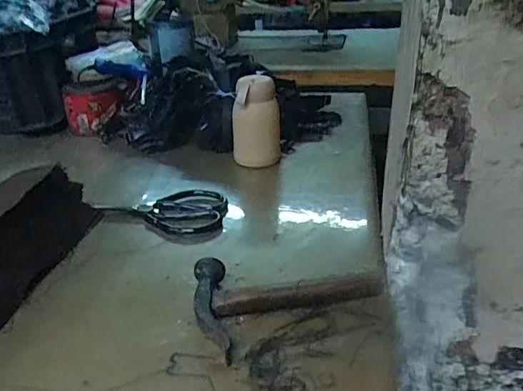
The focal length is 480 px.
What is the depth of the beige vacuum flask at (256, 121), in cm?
76.8
